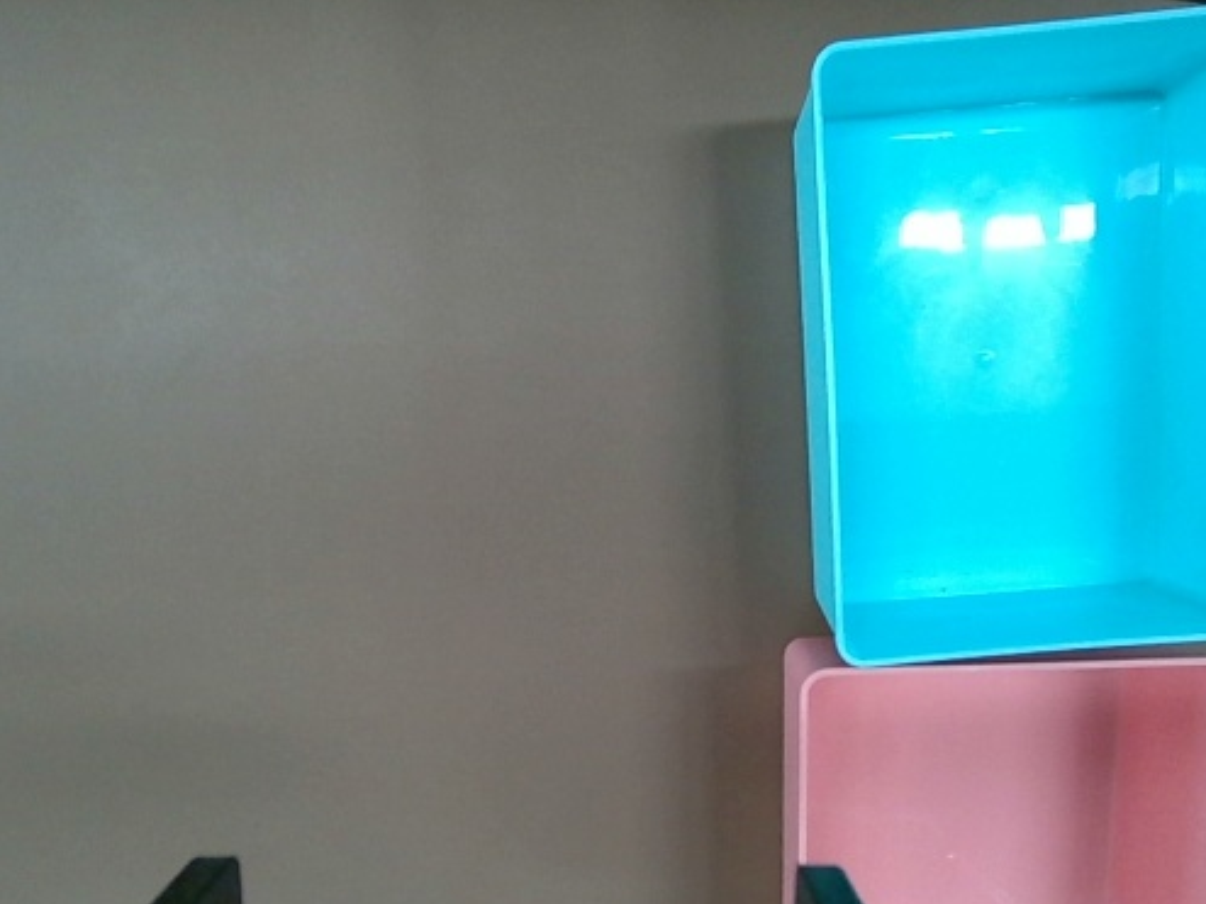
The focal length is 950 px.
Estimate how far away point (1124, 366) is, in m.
0.580
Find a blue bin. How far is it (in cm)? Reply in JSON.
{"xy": [1051, 208], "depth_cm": 56.6}
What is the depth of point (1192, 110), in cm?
53.2
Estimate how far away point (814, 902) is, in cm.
13.4
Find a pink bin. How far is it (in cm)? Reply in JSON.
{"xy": [1024, 819], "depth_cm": 62.8}
